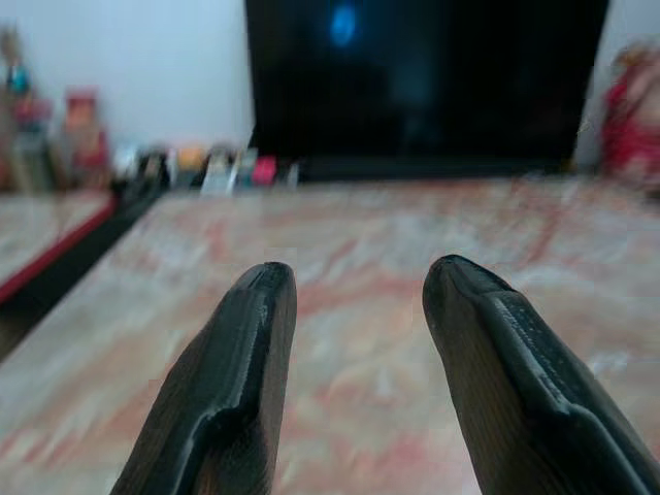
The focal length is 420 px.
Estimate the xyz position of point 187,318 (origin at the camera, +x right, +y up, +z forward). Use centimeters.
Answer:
(-14.9, -7.3, 43.1)

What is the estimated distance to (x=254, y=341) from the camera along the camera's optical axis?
0.066 m

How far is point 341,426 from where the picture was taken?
30.5 centimetres

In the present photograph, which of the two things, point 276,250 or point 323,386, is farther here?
point 276,250

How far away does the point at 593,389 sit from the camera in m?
0.059

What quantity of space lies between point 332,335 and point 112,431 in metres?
0.194

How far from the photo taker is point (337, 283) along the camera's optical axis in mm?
493

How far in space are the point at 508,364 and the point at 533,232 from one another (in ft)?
2.061

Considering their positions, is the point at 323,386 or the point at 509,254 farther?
the point at 509,254

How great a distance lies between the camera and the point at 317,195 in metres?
0.837

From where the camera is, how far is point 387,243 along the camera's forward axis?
1.936 feet

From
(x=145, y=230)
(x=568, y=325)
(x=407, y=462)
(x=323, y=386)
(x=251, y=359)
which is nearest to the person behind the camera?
(x=251, y=359)

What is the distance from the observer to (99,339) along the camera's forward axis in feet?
1.316

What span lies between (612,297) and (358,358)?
0.305 m

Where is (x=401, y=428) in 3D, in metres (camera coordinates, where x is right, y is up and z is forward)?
(0.051, -0.132, 0.302)

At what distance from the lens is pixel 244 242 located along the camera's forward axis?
0.599 metres

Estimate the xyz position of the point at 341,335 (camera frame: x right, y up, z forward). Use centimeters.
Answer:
(1.0, -8.5, 40.1)

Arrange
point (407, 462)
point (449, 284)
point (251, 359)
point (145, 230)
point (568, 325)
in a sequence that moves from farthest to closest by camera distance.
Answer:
point (145, 230), point (568, 325), point (407, 462), point (449, 284), point (251, 359)

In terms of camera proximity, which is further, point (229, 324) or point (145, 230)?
point (145, 230)

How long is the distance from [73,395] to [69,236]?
0.407m

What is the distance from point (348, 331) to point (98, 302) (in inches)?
11.03

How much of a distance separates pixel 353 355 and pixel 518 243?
0.339m

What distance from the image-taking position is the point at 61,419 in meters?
0.312
